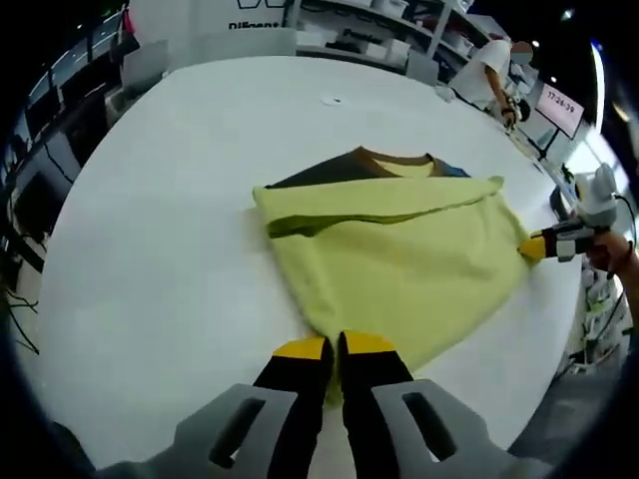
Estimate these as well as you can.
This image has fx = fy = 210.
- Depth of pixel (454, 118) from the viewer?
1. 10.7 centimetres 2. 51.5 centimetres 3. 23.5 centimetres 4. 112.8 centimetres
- 2
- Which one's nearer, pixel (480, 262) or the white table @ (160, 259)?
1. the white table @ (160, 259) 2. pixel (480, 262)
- 1
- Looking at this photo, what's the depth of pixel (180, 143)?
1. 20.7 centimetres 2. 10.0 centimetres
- 1
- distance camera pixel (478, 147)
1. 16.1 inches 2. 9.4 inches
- 1
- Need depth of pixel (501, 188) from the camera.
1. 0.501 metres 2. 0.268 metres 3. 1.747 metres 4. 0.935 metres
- 2
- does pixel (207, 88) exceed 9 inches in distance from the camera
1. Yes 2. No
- 1
